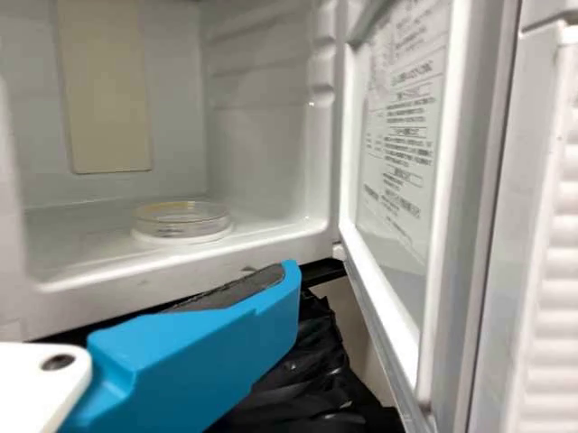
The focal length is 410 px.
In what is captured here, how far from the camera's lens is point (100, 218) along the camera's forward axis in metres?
0.44

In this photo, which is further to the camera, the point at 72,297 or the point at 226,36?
the point at 226,36

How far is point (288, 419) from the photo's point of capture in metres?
0.29

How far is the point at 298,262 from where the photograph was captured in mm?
408

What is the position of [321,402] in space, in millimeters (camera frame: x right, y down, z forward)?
(24, 137, 300)

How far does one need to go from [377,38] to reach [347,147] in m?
0.11

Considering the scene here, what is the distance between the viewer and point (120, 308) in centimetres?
29.3

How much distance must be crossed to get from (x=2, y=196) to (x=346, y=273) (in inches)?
12.22

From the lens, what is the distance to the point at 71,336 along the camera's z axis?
0.28 meters

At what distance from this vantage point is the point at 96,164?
518 millimetres

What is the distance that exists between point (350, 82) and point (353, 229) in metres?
0.13

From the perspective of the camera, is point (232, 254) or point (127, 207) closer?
point (232, 254)

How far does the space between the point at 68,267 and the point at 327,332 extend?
0.722ft

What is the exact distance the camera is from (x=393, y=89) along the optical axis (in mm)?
250

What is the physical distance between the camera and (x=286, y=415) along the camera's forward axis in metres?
0.29

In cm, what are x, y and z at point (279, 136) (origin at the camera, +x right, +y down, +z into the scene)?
(-1.1, -9.1, 46.5)

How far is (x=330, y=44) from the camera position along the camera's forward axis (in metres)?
0.39

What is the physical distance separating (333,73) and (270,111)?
0.11 metres

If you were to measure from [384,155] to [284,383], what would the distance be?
193 mm

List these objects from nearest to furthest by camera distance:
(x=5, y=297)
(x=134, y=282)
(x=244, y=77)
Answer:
(x=5, y=297), (x=134, y=282), (x=244, y=77)

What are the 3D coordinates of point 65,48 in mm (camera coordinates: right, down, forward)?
(-261, -196, 478)

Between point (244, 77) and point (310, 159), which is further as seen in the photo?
point (244, 77)

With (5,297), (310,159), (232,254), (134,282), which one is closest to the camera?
(5,297)
